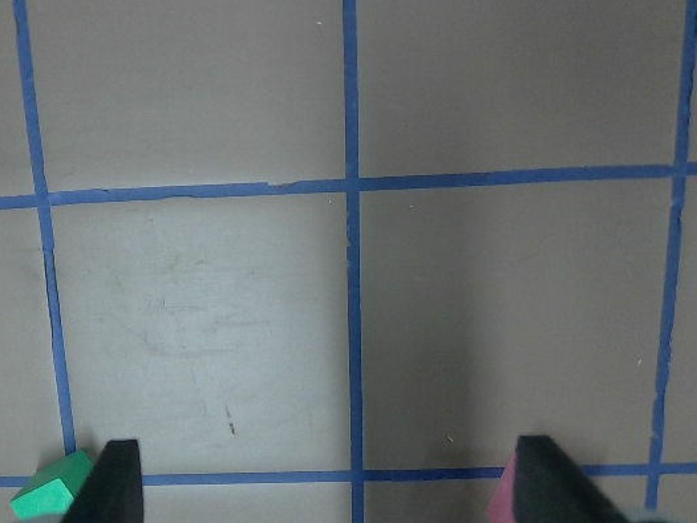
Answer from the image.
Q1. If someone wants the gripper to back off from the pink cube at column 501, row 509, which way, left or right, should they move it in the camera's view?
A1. left

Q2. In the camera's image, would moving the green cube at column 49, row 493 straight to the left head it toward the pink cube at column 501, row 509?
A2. no

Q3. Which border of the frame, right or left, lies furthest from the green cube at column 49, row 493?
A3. right

